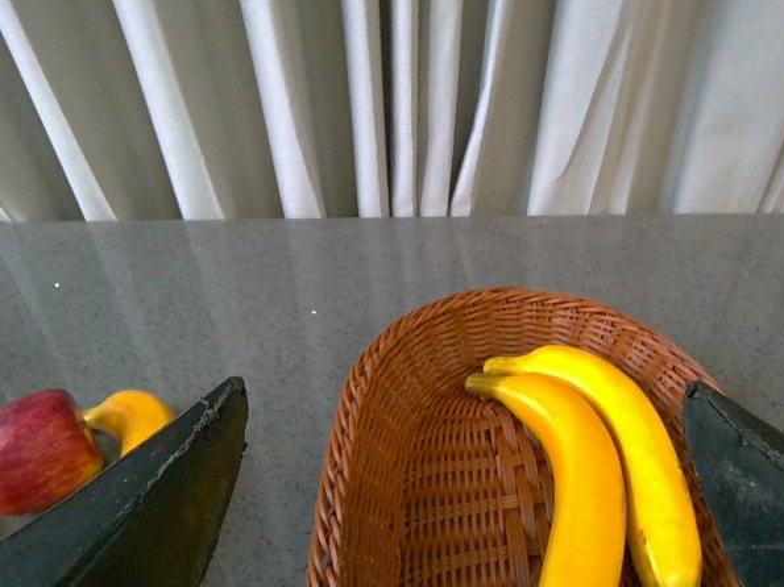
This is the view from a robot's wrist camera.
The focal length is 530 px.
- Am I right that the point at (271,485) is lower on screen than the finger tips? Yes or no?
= Yes.
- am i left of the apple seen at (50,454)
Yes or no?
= No.
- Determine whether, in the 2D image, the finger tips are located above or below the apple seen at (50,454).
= Above.
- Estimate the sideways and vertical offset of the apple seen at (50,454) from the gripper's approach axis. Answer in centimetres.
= left 23.1 and down 17.8
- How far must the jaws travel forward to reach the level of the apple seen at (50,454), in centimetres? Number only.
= 13.9
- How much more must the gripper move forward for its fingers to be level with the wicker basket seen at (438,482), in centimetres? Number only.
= 14.8
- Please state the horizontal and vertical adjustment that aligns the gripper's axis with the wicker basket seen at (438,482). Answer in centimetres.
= right 0.2 and down 21.2
